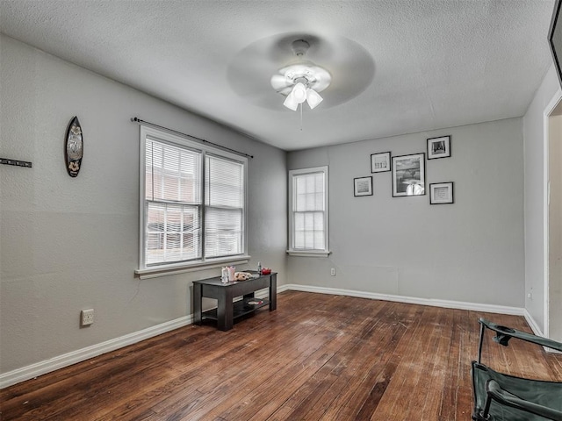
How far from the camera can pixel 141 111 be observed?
11.0 ft

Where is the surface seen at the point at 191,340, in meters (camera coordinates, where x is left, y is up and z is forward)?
(0.91, -1.34, 3.24)

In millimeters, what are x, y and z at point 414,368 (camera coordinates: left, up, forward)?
(-1098, -1299, 2588)

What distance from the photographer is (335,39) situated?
243cm

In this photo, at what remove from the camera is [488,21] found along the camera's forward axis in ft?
7.28

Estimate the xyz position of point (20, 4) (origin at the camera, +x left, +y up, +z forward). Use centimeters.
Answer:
(169, 133, 204)

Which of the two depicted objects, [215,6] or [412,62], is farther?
[412,62]

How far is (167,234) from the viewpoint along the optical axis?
3.62 meters

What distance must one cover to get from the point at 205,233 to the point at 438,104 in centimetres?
327

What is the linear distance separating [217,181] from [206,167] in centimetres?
27

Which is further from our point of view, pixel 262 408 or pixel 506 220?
pixel 506 220

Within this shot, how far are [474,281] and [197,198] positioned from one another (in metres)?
3.93

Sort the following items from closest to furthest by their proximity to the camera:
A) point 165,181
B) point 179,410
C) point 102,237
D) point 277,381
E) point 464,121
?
point 179,410 < point 277,381 < point 102,237 < point 165,181 < point 464,121

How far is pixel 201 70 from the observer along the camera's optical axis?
9.53 ft

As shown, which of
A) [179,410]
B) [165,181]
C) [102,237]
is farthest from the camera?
[165,181]

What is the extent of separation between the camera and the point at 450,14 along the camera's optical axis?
2.15 metres

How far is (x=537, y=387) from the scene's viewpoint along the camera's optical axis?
156 centimetres

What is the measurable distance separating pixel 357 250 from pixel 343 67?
3.20 metres

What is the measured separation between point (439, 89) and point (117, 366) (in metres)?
4.04

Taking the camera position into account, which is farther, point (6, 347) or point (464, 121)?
point (464, 121)

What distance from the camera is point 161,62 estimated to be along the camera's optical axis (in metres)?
2.77

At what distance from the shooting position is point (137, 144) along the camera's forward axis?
10.9 feet

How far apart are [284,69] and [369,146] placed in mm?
2811
